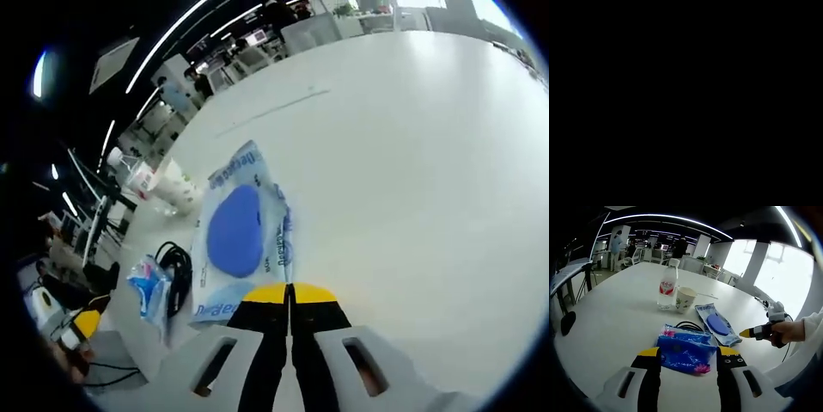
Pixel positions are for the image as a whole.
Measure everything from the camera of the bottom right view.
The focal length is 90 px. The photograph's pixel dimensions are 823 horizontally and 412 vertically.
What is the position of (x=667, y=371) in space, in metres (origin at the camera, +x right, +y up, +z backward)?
(-0.045, -0.135, -0.155)

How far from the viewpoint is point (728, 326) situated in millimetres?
347

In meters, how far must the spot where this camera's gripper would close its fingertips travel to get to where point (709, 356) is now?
0.10

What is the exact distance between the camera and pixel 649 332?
0.22 m

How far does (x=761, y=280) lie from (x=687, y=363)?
2978 mm

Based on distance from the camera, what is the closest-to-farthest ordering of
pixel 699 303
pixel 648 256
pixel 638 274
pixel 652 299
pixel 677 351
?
1. pixel 677 351
2. pixel 652 299
3. pixel 699 303
4. pixel 638 274
5. pixel 648 256

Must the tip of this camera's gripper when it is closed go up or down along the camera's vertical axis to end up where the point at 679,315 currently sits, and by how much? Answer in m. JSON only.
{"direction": "up", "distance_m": 0.025}

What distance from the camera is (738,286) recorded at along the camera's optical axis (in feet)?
9.30

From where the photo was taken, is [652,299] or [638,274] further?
[638,274]

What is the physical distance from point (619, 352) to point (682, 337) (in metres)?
0.16

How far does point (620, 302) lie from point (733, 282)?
339.4 centimetres

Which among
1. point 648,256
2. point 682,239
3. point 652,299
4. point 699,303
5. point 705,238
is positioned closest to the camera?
point 652,299

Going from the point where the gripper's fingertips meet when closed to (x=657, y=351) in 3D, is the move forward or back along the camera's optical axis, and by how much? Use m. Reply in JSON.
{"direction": "back", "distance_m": 0.029}

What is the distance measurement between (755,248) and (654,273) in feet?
11.29

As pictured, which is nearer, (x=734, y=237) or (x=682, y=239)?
(x=682, y=239)

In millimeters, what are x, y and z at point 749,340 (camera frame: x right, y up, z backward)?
(263, -143, -311)

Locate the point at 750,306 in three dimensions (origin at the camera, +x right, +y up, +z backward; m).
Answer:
(0.595, 0.014, -0.726)

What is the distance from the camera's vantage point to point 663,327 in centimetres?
22.4

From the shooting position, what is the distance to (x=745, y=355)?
240 mm

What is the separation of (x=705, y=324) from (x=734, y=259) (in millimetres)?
4317

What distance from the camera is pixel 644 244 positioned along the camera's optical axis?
97.36 inches

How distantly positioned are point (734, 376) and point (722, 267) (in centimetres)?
504.4

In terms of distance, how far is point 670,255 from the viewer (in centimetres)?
285.9

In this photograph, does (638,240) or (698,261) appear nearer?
(698,261)

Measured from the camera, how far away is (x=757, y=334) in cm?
22.1

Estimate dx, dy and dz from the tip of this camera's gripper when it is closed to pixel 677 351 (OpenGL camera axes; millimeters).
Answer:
(-23, -46, -59)

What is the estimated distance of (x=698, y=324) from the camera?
312 millimetres
